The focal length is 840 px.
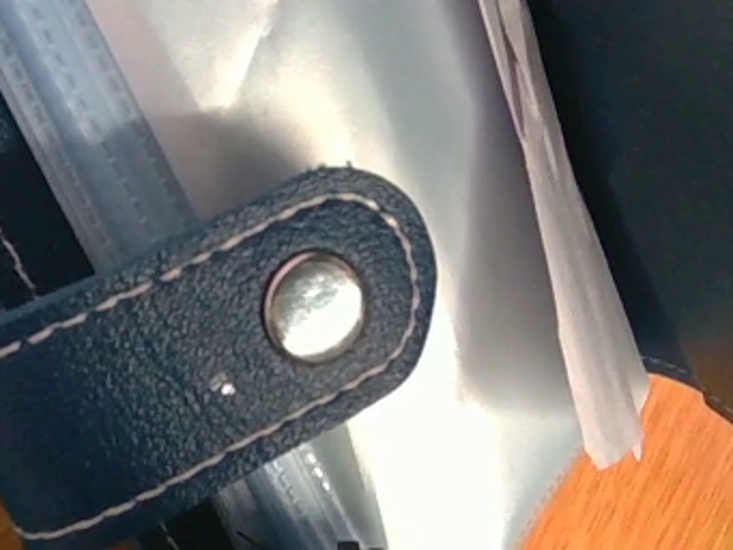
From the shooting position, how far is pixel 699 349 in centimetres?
10.5

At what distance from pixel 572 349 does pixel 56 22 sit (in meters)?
0.069

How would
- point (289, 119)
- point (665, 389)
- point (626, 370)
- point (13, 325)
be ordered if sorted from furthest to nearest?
point (665, 389) → point (626, 370) → point (289, 119) → point (13, 325)

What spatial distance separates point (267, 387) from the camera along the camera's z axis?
69 millimetres

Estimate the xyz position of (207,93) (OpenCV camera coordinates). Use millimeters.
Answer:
(-15, -17, 77)

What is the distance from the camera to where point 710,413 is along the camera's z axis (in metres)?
0.179

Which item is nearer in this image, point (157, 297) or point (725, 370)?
point (157, 297)

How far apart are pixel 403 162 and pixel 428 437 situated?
31 mm

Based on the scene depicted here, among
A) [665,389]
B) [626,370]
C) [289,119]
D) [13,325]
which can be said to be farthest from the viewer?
[665,389]

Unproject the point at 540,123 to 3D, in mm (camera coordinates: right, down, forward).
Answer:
(20, -18, 101)

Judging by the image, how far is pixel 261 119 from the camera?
0.265 feet

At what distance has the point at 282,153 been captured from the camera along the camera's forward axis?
0.082m

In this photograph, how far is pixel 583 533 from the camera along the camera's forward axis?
5.79 inches

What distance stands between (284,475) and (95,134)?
3.8 cm

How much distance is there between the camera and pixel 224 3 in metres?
0.078

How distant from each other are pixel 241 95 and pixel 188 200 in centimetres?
1.2

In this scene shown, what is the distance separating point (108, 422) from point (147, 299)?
0.010 m

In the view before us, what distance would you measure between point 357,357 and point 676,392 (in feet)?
0.377

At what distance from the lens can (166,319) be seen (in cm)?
6.4

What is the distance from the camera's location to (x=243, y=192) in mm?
79

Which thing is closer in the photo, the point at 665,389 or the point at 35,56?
the point at 35,56

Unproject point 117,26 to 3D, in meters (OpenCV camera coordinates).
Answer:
(-0.022, -0.022, 0.072)

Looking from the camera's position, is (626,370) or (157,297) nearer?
(157,297)
